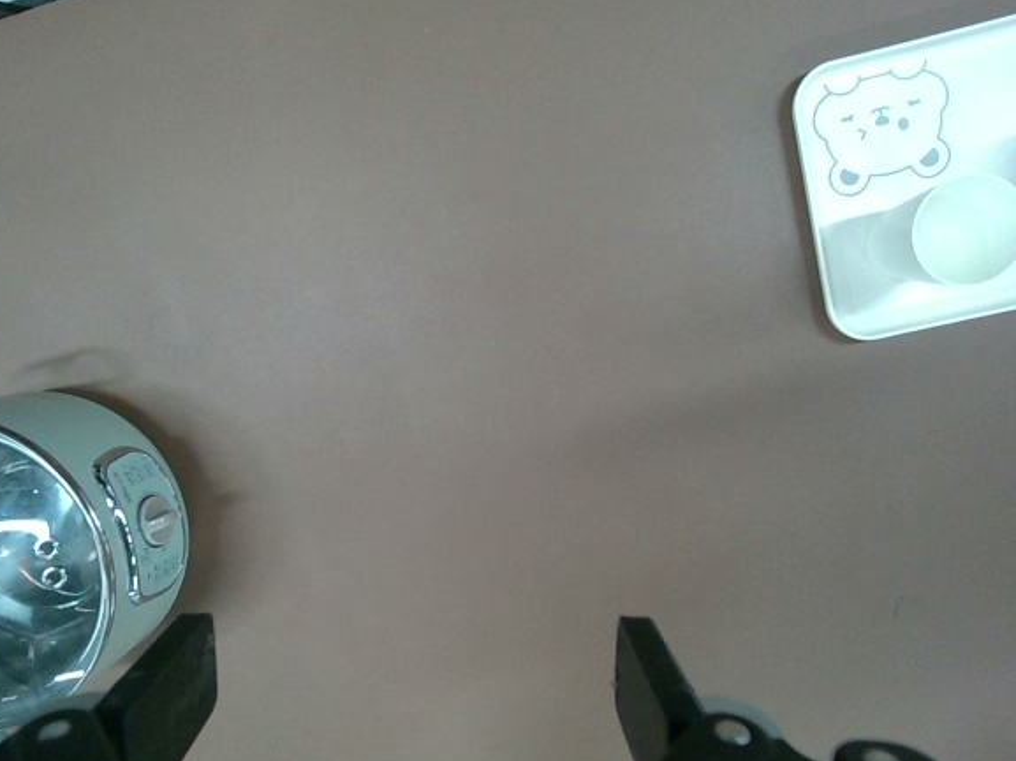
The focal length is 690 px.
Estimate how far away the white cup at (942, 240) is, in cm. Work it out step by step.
True span ≈ 6.6 cm
Edges: (942, 185), (942, 282)
Apparent span = 282 - 185 = 97 px
Depth = focal length · true span / apparent span = 690 · 6.6 / 97 = 46.9 cm
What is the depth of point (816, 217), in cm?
54.8
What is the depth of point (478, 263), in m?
0.58
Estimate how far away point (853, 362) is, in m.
0.56
